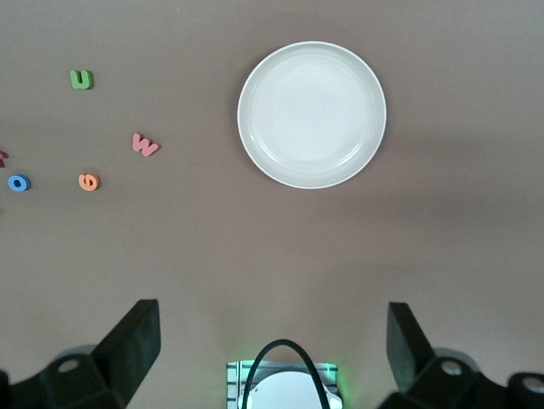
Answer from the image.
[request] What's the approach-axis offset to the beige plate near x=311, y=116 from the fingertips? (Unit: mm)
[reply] Approximately 386mm
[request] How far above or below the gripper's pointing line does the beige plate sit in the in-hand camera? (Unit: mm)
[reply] Up by 89mm
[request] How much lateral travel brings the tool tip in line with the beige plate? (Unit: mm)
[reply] Right by 27mm
